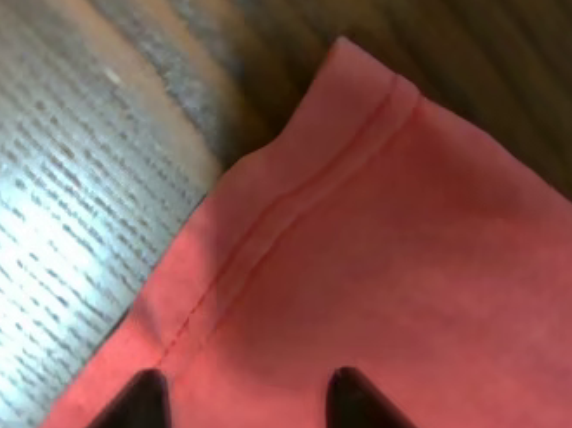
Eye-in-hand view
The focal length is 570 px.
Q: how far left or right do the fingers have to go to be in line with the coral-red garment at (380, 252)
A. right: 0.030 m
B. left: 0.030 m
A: A
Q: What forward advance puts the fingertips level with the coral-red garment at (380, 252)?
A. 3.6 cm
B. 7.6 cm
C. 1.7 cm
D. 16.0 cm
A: A
